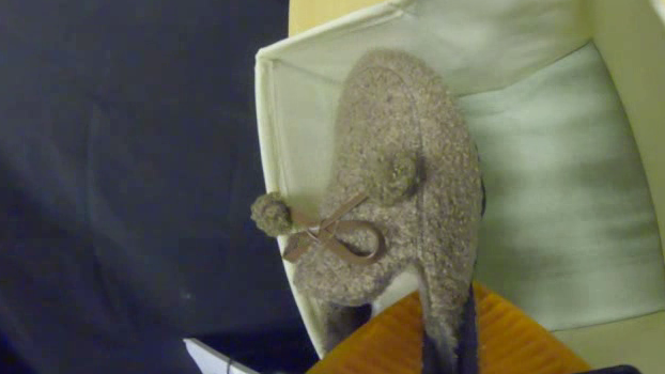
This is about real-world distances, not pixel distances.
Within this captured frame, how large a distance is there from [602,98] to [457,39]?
0.431 ft

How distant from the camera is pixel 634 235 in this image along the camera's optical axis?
179 millimetres

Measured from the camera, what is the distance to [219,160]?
2.319 feet

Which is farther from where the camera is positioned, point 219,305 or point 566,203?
point 219,305

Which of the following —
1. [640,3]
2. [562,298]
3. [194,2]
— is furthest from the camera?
[194,2]

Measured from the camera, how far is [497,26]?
6.21 inches

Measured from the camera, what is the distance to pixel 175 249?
67.1 centimetres

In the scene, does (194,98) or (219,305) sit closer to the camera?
(194,98)

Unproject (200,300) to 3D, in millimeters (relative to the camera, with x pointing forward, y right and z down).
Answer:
(710, -326, 298)

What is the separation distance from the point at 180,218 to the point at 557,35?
28.06 inches

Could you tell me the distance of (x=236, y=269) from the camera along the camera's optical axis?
756mm

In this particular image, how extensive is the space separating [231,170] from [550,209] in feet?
2.081

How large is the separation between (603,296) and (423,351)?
0.684 ft

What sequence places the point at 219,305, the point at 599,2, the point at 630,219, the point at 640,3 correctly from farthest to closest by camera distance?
the point at 219,305 → the point at 630,219 → the point at 599,2 → the point at 640,3

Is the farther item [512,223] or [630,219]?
[512,223]

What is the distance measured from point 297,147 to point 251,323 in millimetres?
754

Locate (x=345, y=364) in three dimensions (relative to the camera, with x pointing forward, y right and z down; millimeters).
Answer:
(90, -1, 60)

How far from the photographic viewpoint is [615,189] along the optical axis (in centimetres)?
18.8

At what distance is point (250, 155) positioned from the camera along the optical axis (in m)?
0.749

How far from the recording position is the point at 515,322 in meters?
0.097

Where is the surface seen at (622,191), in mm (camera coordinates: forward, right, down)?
(184, 205, 11)

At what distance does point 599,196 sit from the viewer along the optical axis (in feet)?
0.646

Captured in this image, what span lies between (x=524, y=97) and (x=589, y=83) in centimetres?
5.5
